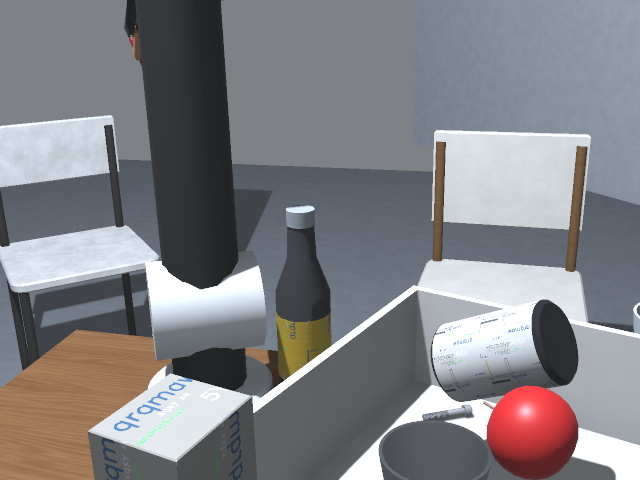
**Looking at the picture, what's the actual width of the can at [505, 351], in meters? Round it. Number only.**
0.07

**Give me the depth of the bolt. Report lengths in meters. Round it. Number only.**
0.78

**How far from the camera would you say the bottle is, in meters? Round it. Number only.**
0.76

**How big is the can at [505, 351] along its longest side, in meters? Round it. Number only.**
0.12

